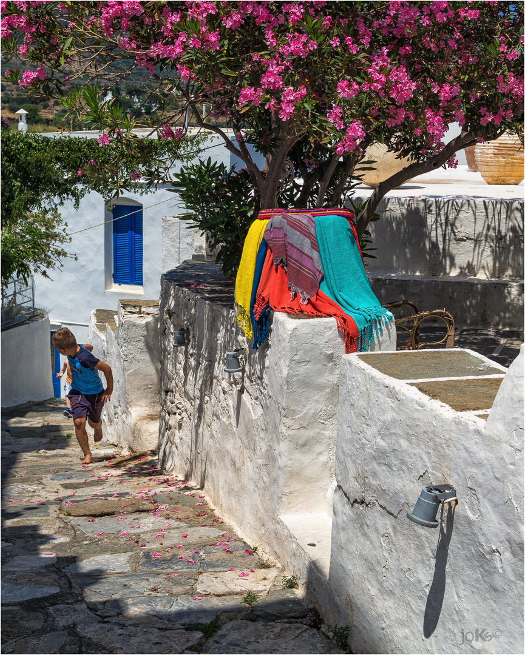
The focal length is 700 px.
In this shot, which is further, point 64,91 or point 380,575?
point 64,91

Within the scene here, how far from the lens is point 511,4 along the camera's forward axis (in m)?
6.39

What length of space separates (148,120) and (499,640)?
5.27 metres

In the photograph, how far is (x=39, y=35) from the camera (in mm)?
5934

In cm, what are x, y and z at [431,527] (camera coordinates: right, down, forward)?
(62, 73, 256)

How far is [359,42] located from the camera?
5785mm

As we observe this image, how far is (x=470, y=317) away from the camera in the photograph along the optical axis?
838cm

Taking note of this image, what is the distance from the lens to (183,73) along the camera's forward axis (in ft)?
17.5

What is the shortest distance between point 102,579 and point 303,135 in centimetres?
421

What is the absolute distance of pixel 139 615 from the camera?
390cm

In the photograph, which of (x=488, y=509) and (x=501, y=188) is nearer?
(x=488, y=509)

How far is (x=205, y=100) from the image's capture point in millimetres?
6246

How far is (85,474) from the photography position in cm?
796

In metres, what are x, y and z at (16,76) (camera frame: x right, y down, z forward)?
(-2.14, -2.19, 6.11)

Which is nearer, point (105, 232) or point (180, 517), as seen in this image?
point (180, 517)

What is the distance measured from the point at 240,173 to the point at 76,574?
4.08 metres

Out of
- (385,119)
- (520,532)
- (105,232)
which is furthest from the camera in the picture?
(105,232)

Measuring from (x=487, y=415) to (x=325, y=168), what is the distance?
190 inches

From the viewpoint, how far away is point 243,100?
17.5 ft

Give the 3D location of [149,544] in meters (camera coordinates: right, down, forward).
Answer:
(-0.83, 1.59, 5.14)

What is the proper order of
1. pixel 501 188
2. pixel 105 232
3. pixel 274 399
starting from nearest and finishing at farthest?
pixel 274 399 < pixel 501 188 < pixel 105 232

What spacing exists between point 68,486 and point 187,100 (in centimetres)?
403

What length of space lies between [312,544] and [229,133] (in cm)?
1627
